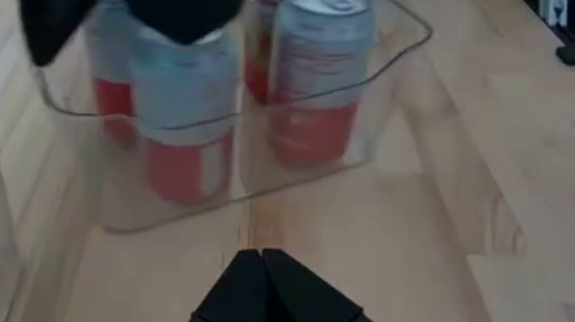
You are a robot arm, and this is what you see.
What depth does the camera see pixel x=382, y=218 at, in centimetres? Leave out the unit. 37.1
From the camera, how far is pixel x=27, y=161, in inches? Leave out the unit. 14.7
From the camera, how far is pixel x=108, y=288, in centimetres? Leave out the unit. 29.8
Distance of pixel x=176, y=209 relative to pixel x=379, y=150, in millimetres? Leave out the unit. 177
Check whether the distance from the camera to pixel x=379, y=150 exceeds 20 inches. no
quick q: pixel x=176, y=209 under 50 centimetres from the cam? yes
